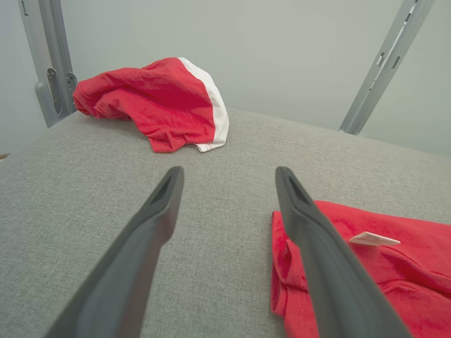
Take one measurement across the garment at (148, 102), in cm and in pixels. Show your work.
Physical span: about 11.6 cm
Edges: (141, 68), (160, 151)
Span in pixels = sqrt((160 - 141)^2 + (151 - 68)^2) = 85 px
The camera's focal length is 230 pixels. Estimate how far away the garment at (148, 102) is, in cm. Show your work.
Distance from the camera = focal length * physical span / span in pixels = 230 * 11.6 / 85 = 31.4 cm
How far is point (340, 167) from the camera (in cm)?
34.5
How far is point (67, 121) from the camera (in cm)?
36.8
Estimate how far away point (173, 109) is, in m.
0.340
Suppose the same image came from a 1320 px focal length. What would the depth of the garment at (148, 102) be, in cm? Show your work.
Distance from the camera = focal length * physical span / span in pixels = 1320 * 11.6 / 85 = 180.1 cm
